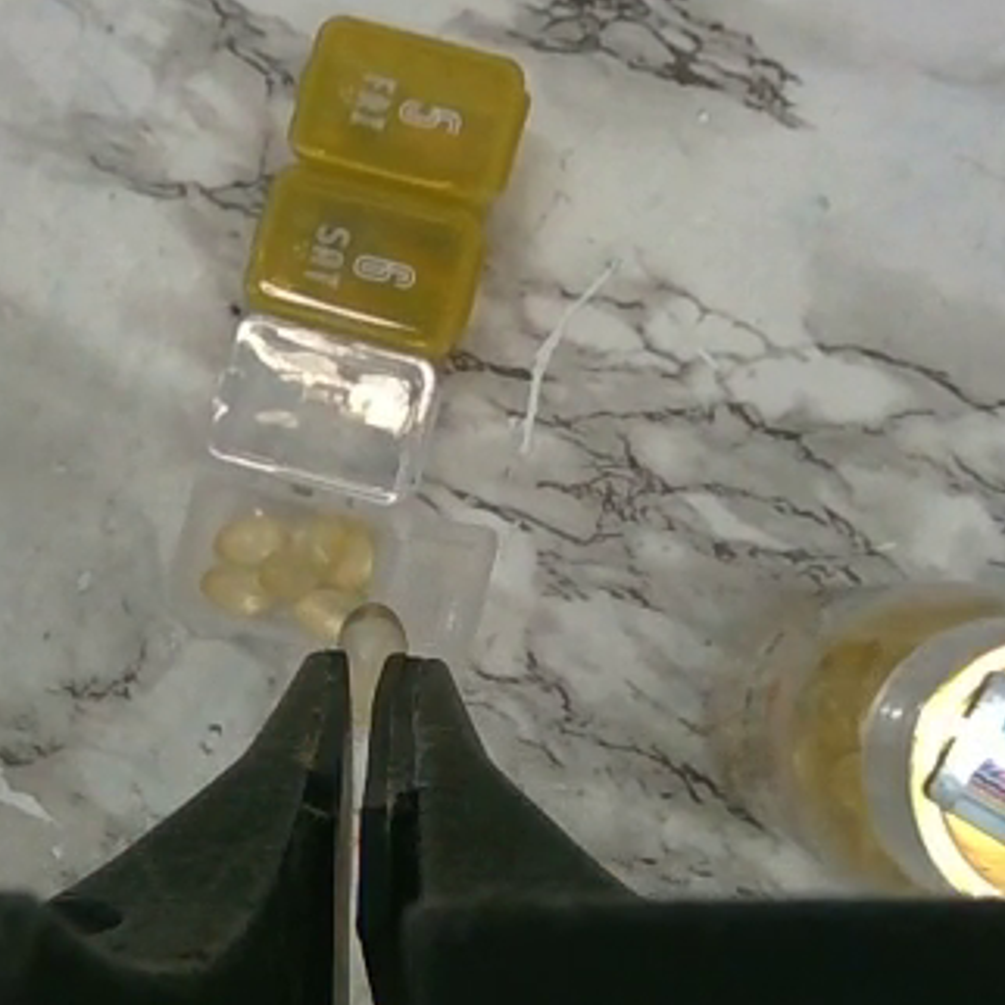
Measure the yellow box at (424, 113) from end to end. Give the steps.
Physical size ≈ 4.1 cm
Edges: (304, 83), (518, 138)
Size in the image = √((518 − 304)² + (138 − 83)²) = 221 px
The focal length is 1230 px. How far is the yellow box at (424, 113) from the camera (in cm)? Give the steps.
Depth = focal length × physical size / size in the image = 1230 × 4.1 / 221 = 22.8 cm
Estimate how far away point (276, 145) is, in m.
0.251
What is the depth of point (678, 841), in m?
0.240
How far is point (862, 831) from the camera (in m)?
0.162
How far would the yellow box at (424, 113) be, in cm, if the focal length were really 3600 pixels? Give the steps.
Depth = focal length × physical size / size in the image = 3600 × 4.1 / 221 = 66.8 cm
